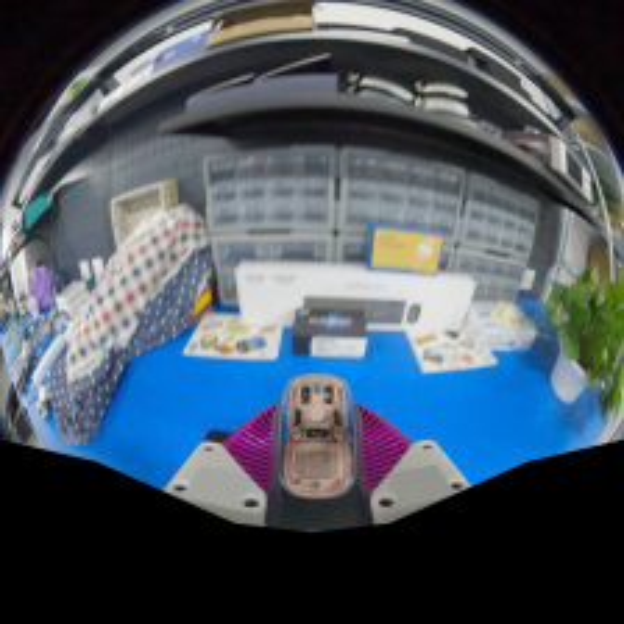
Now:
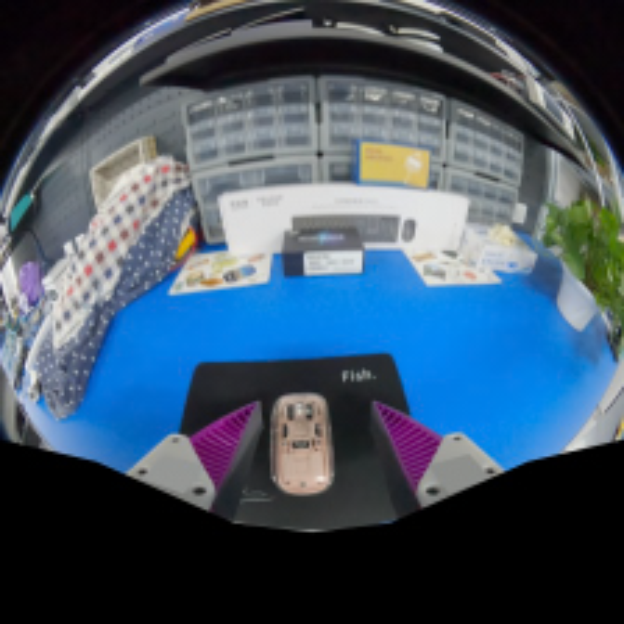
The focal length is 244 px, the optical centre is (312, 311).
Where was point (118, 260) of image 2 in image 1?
[135, 312]
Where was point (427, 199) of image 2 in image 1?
[434, 284]
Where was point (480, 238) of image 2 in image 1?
[482, 320]
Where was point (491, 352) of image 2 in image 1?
[472, 439]
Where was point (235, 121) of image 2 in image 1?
[255, 188]
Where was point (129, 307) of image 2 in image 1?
[144, 357]
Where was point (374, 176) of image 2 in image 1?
[385, 263]
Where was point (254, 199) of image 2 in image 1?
[270, 275]
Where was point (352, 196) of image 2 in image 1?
[362, 281]
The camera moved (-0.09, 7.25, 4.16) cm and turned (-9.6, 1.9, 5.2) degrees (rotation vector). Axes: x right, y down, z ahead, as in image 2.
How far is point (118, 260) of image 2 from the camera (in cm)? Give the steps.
In image 1: (135, 312)
Lens distortion: too large to triangulate
Depth ≈ 36.8 cm
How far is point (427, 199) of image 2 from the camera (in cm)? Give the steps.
In image 1: (434, 284)
Lens distortion: too large to triangulate
Depth ≈ 42.6 cm
